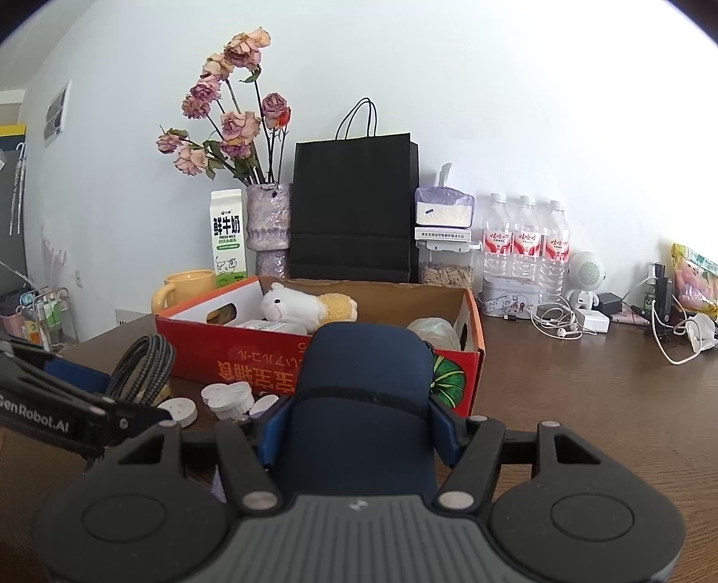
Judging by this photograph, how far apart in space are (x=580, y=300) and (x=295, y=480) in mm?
681

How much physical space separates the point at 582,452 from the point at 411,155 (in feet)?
1.966

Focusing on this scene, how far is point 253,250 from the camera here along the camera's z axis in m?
0.775

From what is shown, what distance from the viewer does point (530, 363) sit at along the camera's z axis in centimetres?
38.2

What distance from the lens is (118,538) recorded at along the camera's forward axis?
0.118 ft

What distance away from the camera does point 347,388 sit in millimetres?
124

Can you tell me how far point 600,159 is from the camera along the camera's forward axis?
516 mm

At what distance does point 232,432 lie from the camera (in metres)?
0.085

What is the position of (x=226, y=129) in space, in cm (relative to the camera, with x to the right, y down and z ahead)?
(-26.3, -38.3, 53.6)

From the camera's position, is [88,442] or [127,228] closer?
[88,442]

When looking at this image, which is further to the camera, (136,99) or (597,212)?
(136,99)

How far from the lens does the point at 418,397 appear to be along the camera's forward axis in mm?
125

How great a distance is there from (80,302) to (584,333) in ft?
6.524

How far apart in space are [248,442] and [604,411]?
0.341 m

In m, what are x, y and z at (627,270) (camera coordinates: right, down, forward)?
(0.598, -0.121, 0.564)

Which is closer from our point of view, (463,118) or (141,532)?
(141,532)

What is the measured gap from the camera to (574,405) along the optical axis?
0.932 feet

